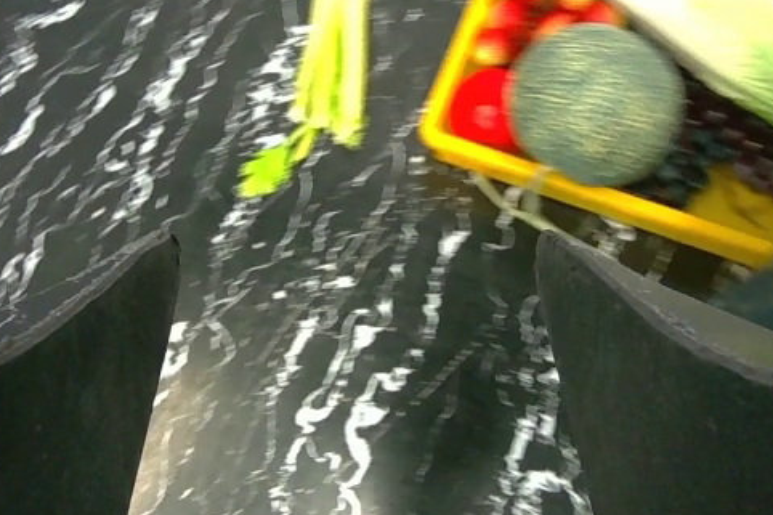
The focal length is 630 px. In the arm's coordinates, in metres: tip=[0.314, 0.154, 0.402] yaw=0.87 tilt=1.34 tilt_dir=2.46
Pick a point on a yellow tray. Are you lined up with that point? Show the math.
Yellow tray: at (711, 227)
Where the gripper would land if lowered vertically: (398, 416)
Gap right in the picture ≈ 0.246 m
Gap up in the picture ≈ 0.127 m
Picture right, in the arm's axes = (cos(yaw), sin(yaw)) = (cos(0.87), sin(0.87)) = (0.645, 0.764)
Picture up, in the arm's axes = (-sin(yaw), cos(yaw)) = (-0.764, 0.645)
Move = gap right × picture right + gap up × picture up = 0.246 × (0.645, 0.764) + 0.127 × (-0.764, 0.645) = (0.062, 0.270) m
New position = tip + move = (0.314, 0.154) + (0.062, 0.270) = (0.376, 0.424) m
Distance to move = √(0.062² + 0.270²) = 0.277 m
Lined up (within 0.02 m)? 0.277 ≥ 0.02, so no
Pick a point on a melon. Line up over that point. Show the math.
Melon: at (594, 97)
Where the gripper would land if lowered vertically: (398, 416)
Gap right in the picture ≈ 0.137 m
Gap up in the picture ≈ 0.179 m
Picture right, in the arm's axes = (cos(yaw), sin(yaw)) = (cos(0.87), sin(0.87)) = (0.645, 0.764)
Picture up, in the arm's axes = (-sin(yaw), cos(yaw)) = (-0.764, 0.645)
Move = gap right × picture right + gap up × picture up = 0.137 × (0.645, 0.764) + 0.179 × (-0.764, 0.645) = (-0.048, 0.220) m
New position = tip + move = (0.314, 0.154) + (-0.048, 0.220) = (0.266, 0.374) m
Distance to move = √((-0.048)² + 0.220²) = 0.225 m
Lined up to begin with (within 0.02 m)? 0.225 ≥ 0.02, so no
